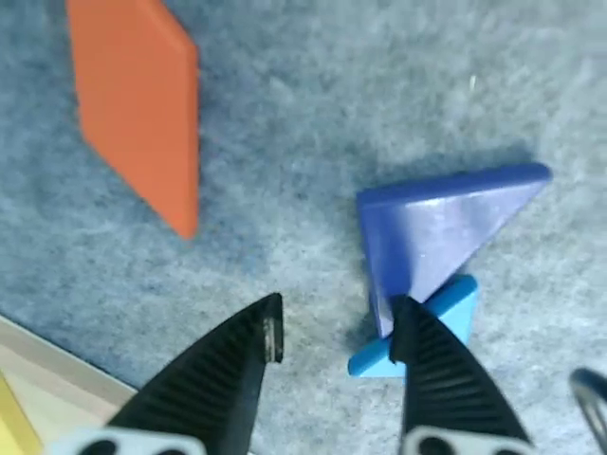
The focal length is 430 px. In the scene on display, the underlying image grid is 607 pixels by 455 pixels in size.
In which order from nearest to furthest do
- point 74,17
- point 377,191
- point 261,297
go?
point 74,17 < point 377,191 < point 261,297

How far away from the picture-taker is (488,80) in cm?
10.2

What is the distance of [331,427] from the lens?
158 millimetres

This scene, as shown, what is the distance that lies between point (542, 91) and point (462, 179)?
0.027 metres

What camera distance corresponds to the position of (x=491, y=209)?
109mm

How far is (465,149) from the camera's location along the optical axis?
0.110m

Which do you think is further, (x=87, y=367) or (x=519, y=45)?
(x=87, y=367)

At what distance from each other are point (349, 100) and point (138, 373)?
11.7 cm

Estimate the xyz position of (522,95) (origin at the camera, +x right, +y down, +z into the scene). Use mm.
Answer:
(50, -32, 104)

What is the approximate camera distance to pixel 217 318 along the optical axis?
5.41 inches

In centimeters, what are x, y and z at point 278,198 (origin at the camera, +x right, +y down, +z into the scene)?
(-1.0, -0.8, 11.8)

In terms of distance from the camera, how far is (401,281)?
0.121 meters

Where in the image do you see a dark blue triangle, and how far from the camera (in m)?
(441, 223), 0.111 m

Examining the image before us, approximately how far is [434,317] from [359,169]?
43 millimetres

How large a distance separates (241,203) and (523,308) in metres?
0.091

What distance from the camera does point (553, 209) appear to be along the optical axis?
117 millimetres

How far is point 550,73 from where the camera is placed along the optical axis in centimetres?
10.1

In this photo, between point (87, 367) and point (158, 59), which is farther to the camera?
point (87, 367)
